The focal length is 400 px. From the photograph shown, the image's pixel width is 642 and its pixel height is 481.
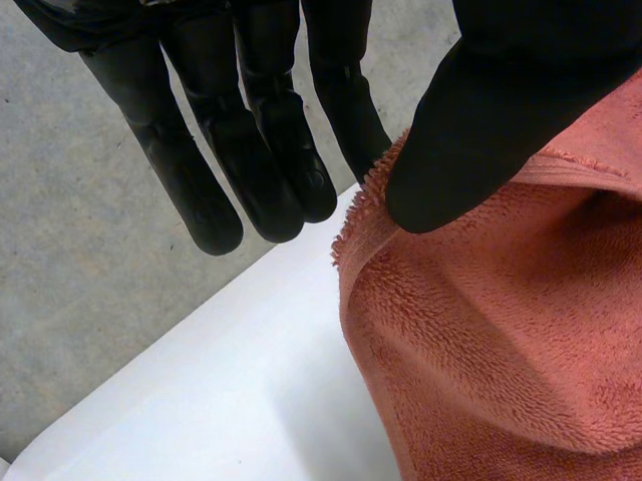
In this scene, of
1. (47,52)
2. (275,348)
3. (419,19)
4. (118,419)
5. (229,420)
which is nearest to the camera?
(229,420)

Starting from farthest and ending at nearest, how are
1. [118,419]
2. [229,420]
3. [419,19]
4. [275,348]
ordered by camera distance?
[419,19] → [118,419] → [275,348] → [229,420]

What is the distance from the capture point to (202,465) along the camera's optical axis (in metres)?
0.286

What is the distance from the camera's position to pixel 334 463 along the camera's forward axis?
22.2cm

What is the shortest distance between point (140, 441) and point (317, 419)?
0.699 feet

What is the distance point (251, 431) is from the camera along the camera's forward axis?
11.32 inches

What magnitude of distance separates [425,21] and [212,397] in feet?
2.319

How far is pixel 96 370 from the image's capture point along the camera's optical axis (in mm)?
583

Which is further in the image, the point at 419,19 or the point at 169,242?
the point at 419,19

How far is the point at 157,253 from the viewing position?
23.33 inches

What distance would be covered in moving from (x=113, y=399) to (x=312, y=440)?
14.88 inches

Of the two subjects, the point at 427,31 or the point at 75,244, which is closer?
the point at 75,244

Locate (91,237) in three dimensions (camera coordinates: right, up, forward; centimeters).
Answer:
(-32.8, 0.8, 55.7)

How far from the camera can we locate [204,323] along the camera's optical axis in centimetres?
54.5

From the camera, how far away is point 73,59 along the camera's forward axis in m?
0.519

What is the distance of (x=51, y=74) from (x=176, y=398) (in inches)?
17.60

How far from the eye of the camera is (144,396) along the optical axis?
1.484ft

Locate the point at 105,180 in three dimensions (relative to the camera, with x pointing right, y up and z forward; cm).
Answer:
(-30.5, 8.9, 55.3)

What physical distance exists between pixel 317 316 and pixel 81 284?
38.9cm

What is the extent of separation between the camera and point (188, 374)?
43.3 centimetres

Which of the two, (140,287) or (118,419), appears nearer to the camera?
(118,419)

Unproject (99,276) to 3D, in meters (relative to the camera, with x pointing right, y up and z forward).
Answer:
(-0.322, -0.047, 0.567)

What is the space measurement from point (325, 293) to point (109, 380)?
1.308 feet
